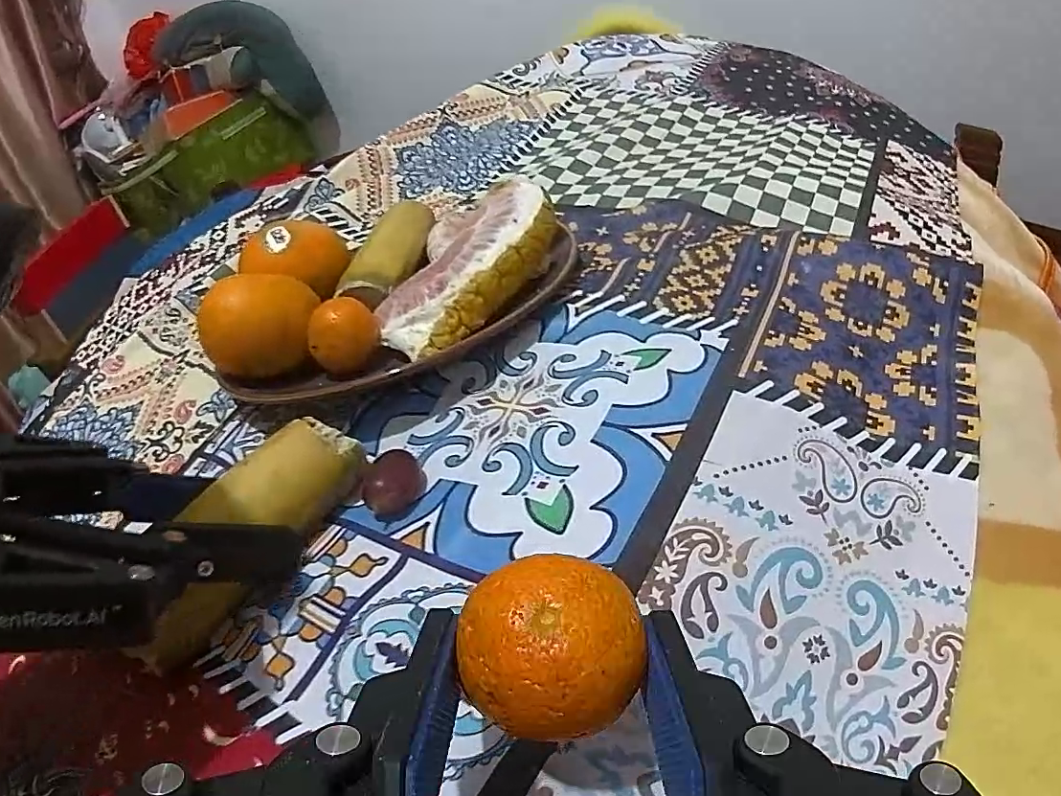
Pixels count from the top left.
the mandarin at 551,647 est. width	35 millimetres
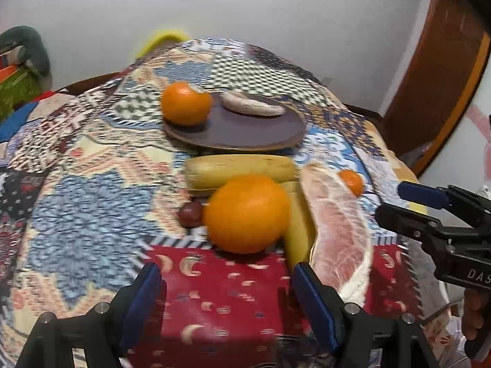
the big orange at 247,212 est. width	61 millimetres
